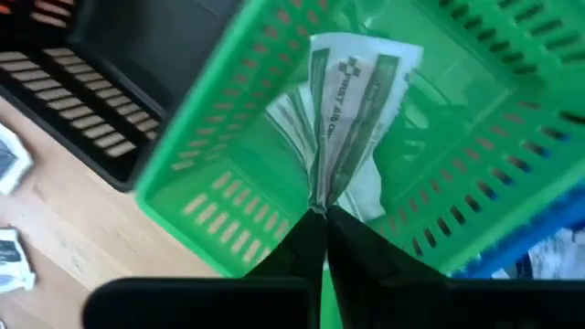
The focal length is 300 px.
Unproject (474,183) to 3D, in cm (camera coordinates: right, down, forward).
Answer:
(7.4, 0.7, 12.0)

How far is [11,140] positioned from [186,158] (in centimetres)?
16.3

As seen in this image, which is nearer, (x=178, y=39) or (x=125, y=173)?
(x=125, y=173)

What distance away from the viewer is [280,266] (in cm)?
6.2

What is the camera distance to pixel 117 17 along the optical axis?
0.159 meters

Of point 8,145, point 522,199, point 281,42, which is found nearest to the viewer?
point 522,199

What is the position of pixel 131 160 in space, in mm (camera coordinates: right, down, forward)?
(-76, -3, 138)

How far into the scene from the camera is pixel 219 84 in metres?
0.106

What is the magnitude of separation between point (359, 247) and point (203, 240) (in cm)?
8.1

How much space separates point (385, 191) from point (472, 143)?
0.152ft

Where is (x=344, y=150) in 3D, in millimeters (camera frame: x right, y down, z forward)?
(17, -5, 101)

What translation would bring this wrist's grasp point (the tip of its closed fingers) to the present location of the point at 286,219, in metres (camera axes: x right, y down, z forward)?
(-0.015, 0.012, 0.060)

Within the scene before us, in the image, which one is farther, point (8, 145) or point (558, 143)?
point (8, 145)

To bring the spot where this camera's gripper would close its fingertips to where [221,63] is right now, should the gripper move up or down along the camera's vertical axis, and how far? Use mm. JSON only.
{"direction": "up", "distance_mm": 53}

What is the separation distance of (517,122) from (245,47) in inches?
4.44

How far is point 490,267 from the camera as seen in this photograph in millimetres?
101

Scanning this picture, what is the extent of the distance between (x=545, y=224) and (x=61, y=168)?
10.40 inches

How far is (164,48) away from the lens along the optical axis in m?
0.159

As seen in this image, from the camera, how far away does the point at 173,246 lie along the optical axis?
0.200 meters

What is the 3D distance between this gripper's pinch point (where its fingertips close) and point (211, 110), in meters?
0.059

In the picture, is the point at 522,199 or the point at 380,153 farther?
the point at 380,153

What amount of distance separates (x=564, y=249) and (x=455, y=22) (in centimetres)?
11.7

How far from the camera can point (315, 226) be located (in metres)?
0.085

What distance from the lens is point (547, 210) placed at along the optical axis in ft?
0.308

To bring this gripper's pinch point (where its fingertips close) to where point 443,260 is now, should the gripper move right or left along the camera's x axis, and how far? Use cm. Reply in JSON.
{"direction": "right", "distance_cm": 4.5}

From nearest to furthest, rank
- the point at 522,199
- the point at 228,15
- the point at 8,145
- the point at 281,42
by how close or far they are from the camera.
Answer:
the point at 522,199, the point at 281,42, the point at 228,15, the point at 8,145

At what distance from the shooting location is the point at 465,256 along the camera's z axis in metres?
0.104
